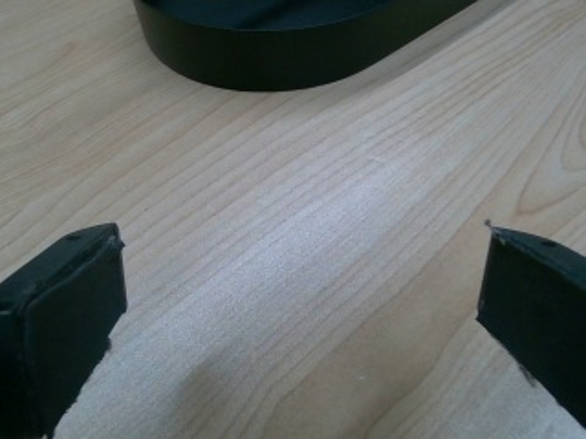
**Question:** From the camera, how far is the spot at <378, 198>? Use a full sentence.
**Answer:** From where the picture was taken, the spot at <378, 198> is about 15.3 cm away.

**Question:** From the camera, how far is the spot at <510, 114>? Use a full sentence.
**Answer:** From where the picture was taken, the spot at <510, 114> is about 17.7 cm away.

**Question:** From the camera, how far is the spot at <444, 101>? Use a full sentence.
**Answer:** From where the picture was taken, the spot at <444, 101> is about 18.2 cm away.

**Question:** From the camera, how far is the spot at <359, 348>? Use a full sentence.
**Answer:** From where the picture was taken, the spot at <359, 348> is about 12.2 cm away.

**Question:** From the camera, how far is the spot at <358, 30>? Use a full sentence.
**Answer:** From where the picture was taken, the spot at <358, 30> is about 17.7 cm away.

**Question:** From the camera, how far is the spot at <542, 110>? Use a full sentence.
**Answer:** From where the picture was taken, the spot at <542, 110> is about 17.9 cm away.

